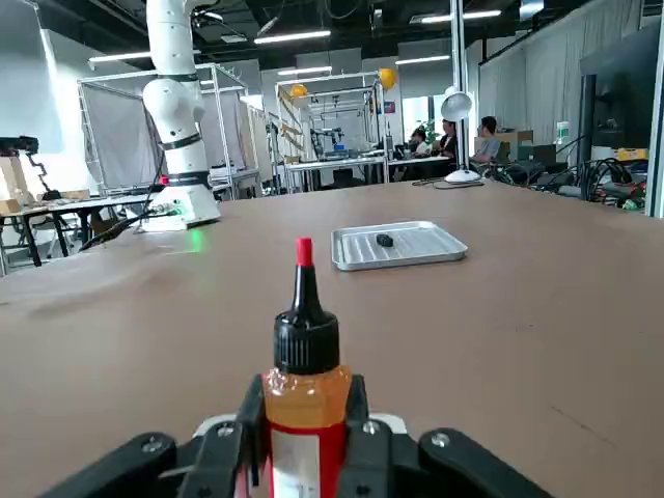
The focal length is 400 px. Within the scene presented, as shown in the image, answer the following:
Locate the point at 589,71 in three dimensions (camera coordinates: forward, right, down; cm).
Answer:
(134.7, 86.7, -60.8)

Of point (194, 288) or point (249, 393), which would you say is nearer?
point (249, 393)

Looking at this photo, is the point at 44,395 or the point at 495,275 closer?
the point at 44,395

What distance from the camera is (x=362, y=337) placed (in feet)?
1.21

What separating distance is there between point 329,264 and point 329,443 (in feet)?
1.63

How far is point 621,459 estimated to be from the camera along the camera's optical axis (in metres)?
0.21

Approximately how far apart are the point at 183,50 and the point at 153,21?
0.10 meters

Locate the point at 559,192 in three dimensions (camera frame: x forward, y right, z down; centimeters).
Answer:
(107.9, 61.2, -15.8)

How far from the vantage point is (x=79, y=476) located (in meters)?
0.09

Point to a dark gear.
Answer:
[384, 242]

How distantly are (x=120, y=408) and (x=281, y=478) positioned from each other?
226mm

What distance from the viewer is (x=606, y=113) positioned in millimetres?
1282

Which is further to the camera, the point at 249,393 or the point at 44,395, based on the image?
the point at 44,395

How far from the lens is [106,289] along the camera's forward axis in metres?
0.60

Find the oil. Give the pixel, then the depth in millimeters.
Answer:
(302, 387), 124 millimeters

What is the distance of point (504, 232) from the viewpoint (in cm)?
69.7

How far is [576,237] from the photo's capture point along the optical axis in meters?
0.63

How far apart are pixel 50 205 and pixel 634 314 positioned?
140.12 inches

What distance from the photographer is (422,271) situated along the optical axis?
21.19 inches
